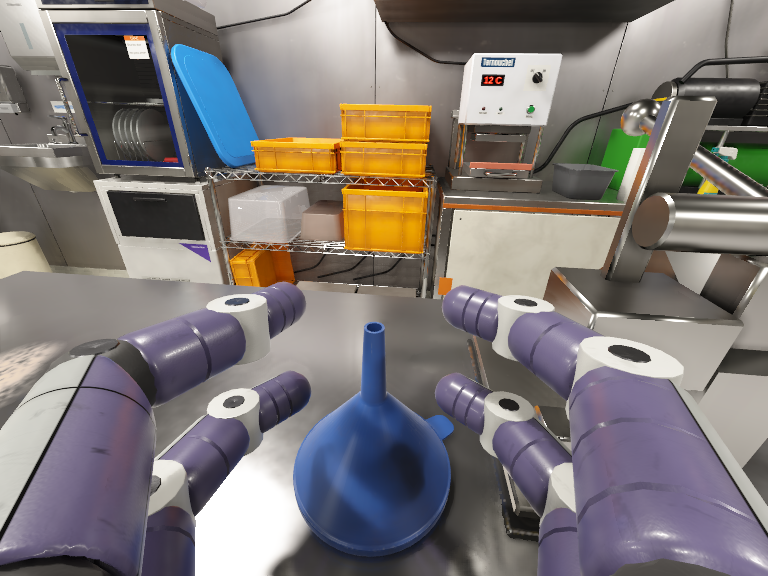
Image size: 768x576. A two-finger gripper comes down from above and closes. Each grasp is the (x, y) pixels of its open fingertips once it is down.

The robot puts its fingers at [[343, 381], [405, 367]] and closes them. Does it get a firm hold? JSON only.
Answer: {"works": true}

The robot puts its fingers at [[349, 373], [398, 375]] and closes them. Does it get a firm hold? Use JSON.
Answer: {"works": true}

